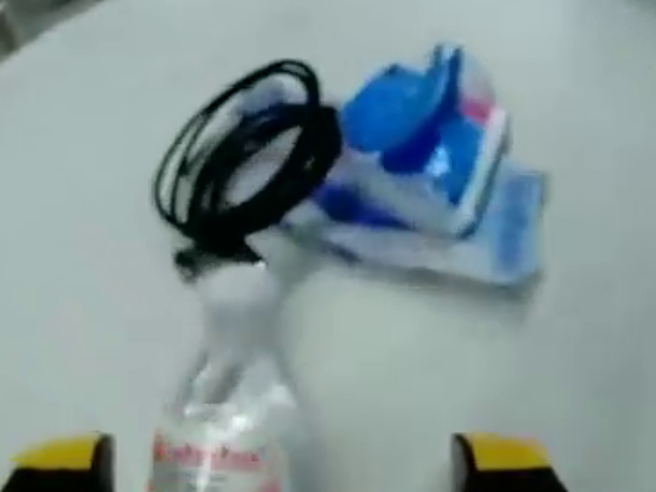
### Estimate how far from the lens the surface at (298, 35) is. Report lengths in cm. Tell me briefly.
The surface at (298, 35) appears at a camera distance of 38.8 centimetres.

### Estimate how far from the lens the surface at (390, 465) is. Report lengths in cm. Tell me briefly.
The surface at (390, 465) appears at a camera distance of 14.1 centimetres.

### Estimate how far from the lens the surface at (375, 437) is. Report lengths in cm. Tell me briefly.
The surface at (375, 437) appears at a camera distance of 14.8 centimetres.

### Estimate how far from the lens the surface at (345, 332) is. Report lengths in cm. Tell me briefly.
The surface at (345, 332) appears at a camera distance of 17.8 centimetres.

